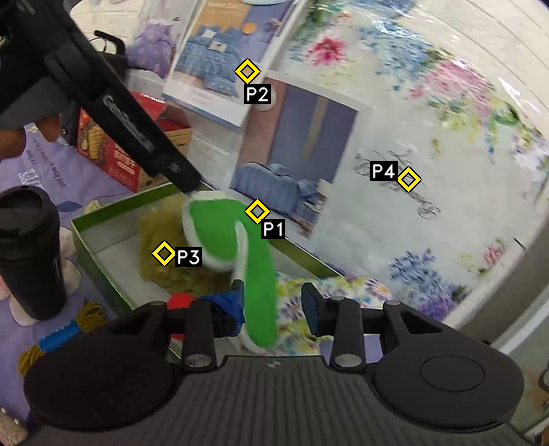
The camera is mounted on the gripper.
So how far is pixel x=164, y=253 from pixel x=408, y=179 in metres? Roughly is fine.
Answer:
The vector from pixel x=164, y=253 to pixel x=408, y=179 has a length of 0.32 m.
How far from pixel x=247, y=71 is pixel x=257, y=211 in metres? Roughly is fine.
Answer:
distance from pixel x=257, y=211 to pixel x=247, y=71 is roughly 0.24 m
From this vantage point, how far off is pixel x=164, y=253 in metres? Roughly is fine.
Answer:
The z-distance from the camera to pixel x=164, y=253 is 0.23 m.
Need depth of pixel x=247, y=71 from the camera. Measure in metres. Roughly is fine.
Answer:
Pixel x=247, y=71 appears at a camera distance of 0.35 m.
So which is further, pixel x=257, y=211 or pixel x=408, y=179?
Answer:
Between pixel x=257, y=211 and pixel x=408, y=179, the object deeper in the scene is pixel x=257, y=211.
